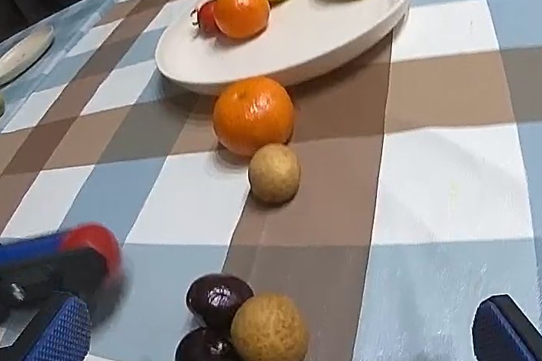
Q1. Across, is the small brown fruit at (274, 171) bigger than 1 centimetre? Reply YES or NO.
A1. YES

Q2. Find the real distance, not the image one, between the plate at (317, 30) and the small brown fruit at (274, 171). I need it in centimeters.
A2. ~15 centimetres

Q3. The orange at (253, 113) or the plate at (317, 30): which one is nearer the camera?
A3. the orange

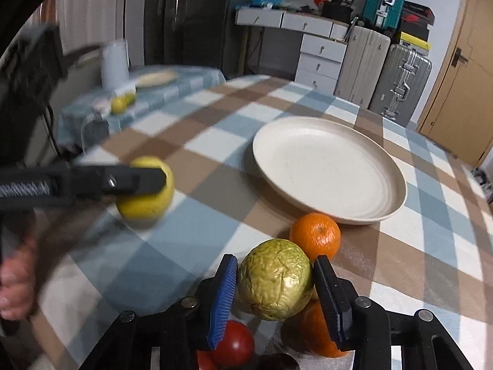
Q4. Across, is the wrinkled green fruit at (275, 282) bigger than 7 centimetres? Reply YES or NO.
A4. NO

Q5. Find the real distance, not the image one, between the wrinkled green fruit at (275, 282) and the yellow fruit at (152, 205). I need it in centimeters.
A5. ~10 centimetres

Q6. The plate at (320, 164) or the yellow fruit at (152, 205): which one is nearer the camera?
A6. the yellow fruit

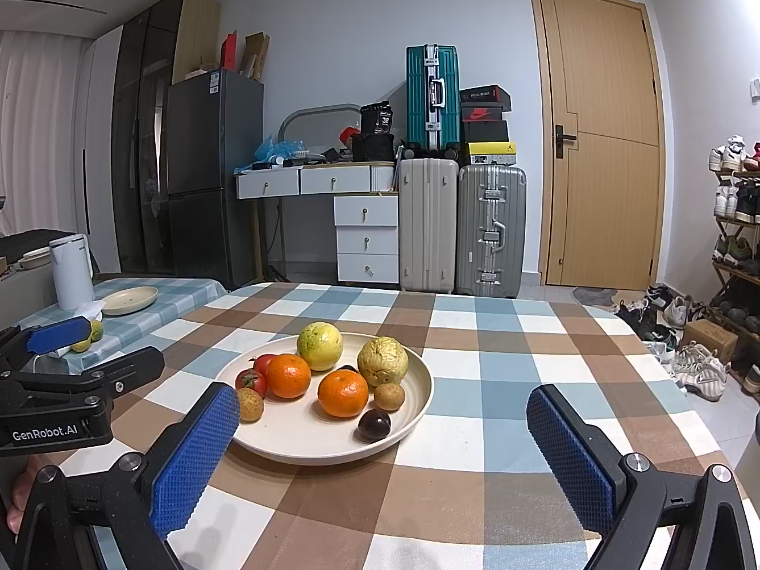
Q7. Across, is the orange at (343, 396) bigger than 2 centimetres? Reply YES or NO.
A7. YES

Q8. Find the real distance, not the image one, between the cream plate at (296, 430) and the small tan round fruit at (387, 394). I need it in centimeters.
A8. ~8 centimetres

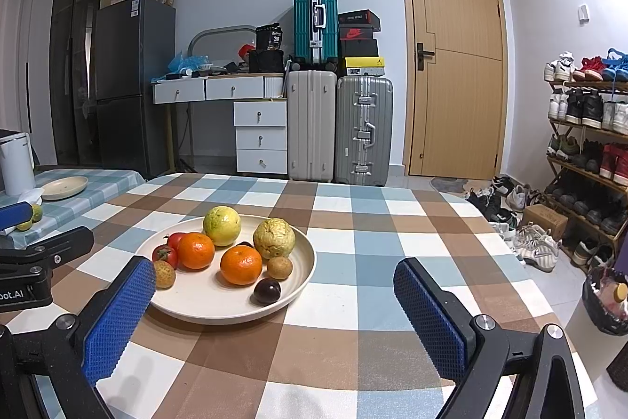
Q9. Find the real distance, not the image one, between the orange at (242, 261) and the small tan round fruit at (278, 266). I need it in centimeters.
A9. ~4 centimetres

